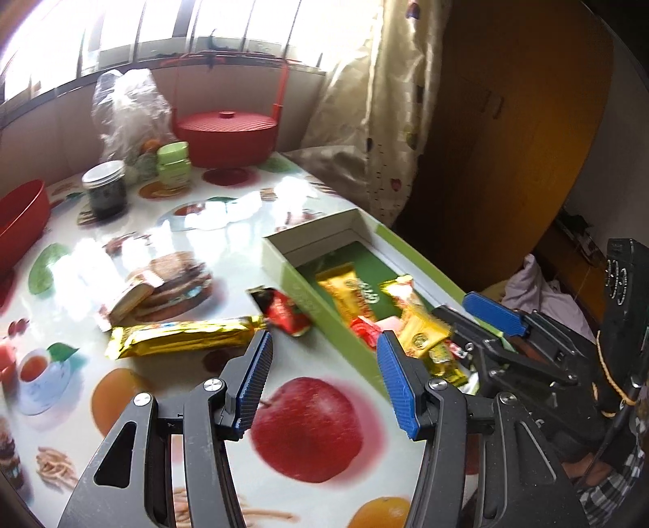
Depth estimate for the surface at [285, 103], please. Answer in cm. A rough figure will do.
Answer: 61 centimetres.
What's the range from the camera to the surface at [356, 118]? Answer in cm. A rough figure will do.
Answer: 66 centimetres.
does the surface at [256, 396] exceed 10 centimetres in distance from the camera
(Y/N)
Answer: N.
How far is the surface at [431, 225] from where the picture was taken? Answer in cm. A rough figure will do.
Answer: 94 centimetres.
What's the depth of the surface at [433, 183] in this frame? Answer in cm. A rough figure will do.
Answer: 86 centimetres.
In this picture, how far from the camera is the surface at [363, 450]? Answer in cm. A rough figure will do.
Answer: 15 centimetres.
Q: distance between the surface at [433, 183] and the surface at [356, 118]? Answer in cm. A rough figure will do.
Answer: 40 centimetres.
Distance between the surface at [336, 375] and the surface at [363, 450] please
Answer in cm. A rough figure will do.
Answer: 7 centimetres.
